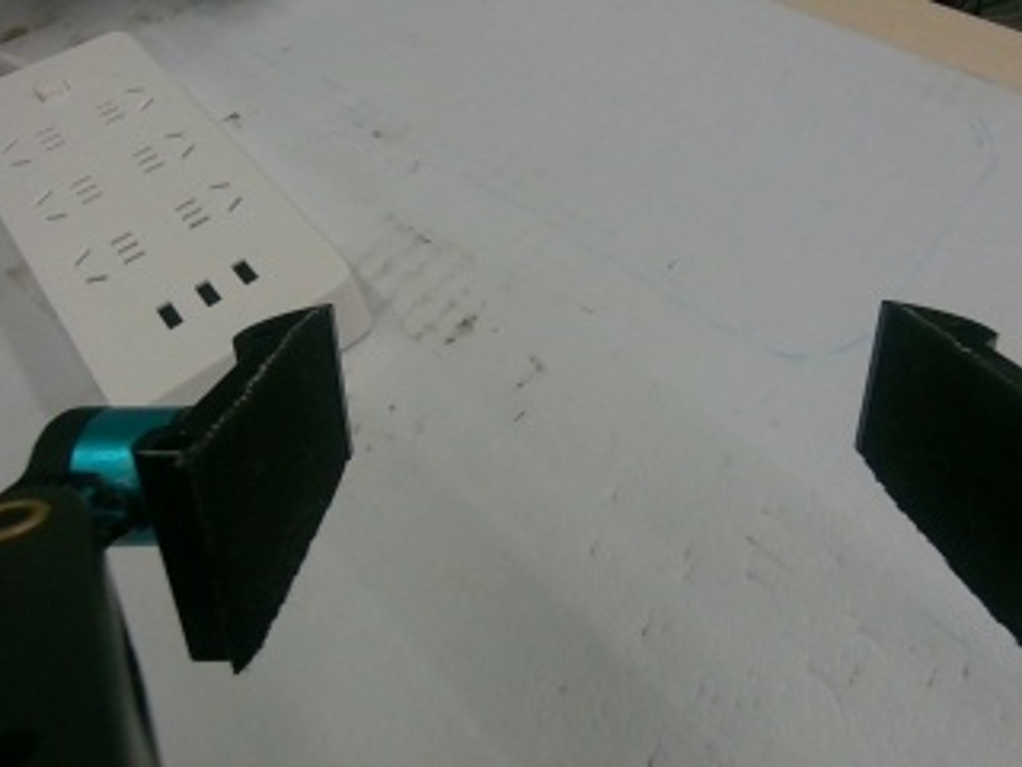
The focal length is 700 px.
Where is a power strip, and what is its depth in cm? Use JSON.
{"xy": [170, 247], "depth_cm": 24.6}
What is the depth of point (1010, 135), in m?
0.302
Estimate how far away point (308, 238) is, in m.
0.245
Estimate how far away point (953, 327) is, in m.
0.093
